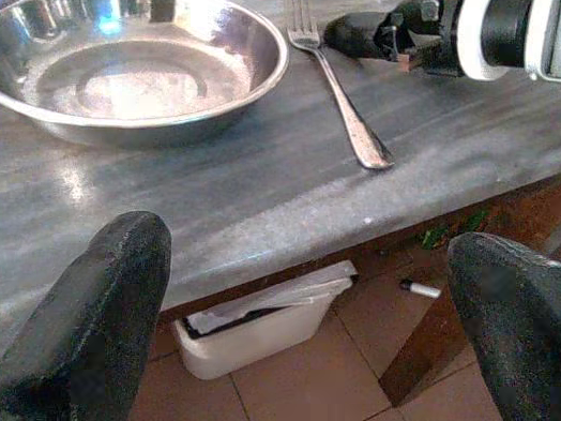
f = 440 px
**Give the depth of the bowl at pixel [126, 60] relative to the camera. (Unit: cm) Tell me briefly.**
The z-distance from the camera to the bowl at pixel [126, 60] is 26.3 centimetres.

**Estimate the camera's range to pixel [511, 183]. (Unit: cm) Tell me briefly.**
The depth of pixel [511, 183] is 24.4 centimetres.

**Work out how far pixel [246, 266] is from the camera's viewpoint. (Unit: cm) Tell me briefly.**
Relative to the camera, pixel [246, 266] sits at a depth of 17.8 centimetres.

